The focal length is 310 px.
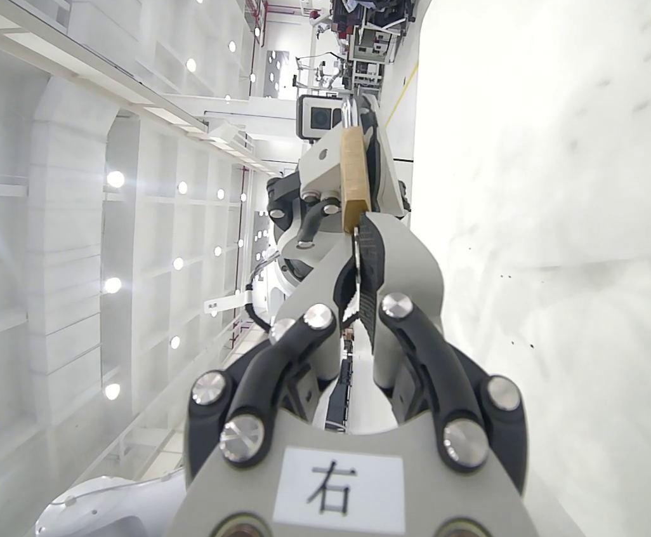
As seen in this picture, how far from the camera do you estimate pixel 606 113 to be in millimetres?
151

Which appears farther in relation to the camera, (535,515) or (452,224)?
(452,224)

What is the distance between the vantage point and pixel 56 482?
328.8 cm

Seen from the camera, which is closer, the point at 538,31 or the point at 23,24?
the point at 538,31

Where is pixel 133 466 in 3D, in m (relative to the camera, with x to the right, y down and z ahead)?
(-2.575, 2.667, 4.274)

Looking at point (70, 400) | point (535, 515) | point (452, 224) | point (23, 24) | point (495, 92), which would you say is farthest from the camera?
point (70, 400)

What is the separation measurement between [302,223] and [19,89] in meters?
3.99

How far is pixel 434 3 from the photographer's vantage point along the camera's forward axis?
1.462ft

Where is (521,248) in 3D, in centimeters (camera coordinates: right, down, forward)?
(16.5, -1.6, 24.3)

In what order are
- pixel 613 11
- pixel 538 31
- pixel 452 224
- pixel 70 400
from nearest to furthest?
pixel 613 11
pixel 538 31
pixel 452 224
pixel 70 400

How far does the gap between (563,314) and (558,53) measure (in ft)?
0.60

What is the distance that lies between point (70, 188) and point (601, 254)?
4187 millimetres

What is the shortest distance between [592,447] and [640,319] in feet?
0.29

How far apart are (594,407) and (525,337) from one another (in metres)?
0.07

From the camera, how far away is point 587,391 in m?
0.18

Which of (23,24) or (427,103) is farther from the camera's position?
(23,24)

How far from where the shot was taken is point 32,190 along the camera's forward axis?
9.292ft

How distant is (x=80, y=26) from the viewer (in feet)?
9.13

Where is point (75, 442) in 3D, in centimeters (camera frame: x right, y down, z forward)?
(-280.8, 196.7, 352.1)

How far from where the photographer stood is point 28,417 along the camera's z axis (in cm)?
305.0

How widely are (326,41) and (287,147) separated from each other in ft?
7.00

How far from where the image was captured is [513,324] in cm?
25.9

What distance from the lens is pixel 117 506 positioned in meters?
0.45
